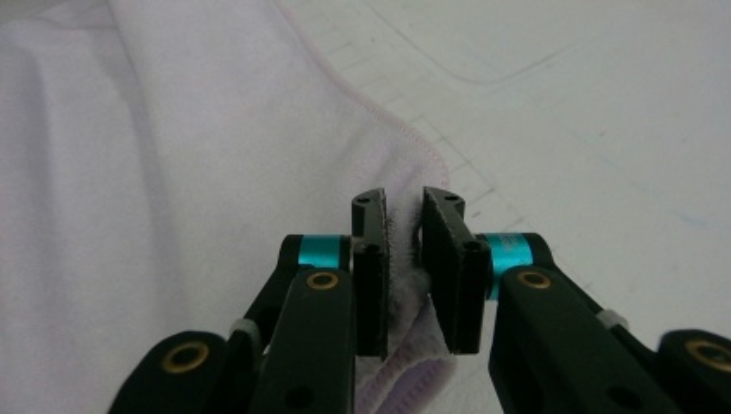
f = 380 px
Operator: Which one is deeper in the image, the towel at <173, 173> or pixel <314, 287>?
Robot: the towel at <173, 173>
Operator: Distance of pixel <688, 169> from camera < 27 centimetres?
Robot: yep
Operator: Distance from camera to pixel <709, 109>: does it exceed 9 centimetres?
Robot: yep
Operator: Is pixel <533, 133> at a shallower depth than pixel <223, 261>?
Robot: nope
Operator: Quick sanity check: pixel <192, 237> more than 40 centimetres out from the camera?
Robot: nope
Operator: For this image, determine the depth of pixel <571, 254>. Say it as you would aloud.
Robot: sixteen centimetres
